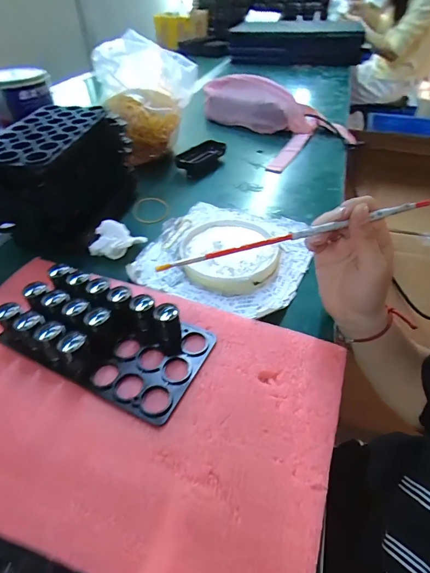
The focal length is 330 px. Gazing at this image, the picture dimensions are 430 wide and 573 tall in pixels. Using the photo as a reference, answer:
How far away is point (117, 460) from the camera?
0.245 m

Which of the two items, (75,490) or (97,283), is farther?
(97,283)

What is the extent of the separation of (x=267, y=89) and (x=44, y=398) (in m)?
0.722

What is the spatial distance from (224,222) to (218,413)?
0.877 feet

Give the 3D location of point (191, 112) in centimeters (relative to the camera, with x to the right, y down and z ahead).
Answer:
(-5.4, -40.5, 78.0)

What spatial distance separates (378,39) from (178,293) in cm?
179.1

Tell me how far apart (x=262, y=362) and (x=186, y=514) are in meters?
0.132

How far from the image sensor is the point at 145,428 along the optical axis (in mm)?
262

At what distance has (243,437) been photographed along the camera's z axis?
10.06 inches

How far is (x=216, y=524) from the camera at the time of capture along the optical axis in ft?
0.705

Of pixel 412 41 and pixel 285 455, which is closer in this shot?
pixel 285 455

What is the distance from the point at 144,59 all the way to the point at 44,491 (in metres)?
0.857

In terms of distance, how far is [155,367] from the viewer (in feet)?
0.980

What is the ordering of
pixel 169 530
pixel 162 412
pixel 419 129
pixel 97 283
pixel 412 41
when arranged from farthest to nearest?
1. pixel 419 129
2. pixel 412 41
3. pixel 97 283
4. pixel 162 412
5. pixel 169 530

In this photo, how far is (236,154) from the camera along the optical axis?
65.2cm

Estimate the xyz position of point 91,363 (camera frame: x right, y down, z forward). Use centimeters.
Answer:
(-11.3, 7.1, 30.6)

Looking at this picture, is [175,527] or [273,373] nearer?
[175,527]

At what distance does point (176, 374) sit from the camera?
0.968ft

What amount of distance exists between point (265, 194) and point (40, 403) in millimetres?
425

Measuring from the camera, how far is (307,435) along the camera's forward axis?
0.254 metres

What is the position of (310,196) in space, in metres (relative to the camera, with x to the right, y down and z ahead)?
(0.150, -0.141, 0.524)

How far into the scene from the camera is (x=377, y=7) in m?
1.840

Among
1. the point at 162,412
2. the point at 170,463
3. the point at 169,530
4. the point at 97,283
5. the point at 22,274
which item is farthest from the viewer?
the point at 22,274
